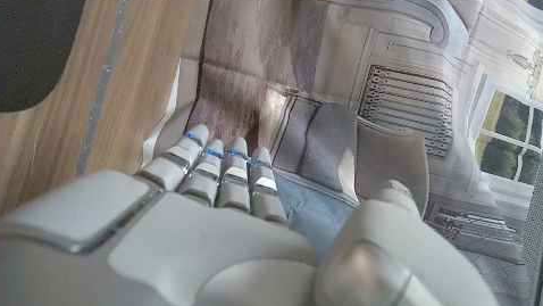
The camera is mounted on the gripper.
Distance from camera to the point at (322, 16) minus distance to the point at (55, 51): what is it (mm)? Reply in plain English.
It's 371 millimetres farther away.
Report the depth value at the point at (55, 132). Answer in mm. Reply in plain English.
Close to 202 millimetres.
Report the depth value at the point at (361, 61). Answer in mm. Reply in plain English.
Its depth is about 503 millimetres.
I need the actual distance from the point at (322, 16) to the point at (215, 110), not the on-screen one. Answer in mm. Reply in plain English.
The distance is about 281 millimetres.
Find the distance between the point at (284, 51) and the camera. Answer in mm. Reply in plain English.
Maybe 537 millimetres.
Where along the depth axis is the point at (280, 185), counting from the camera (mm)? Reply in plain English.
About 470 millimetres from the camera.
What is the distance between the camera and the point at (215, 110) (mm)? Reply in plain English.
519 millimetres or so.
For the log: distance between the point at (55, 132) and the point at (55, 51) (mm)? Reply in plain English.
About 94 millimetres apart.
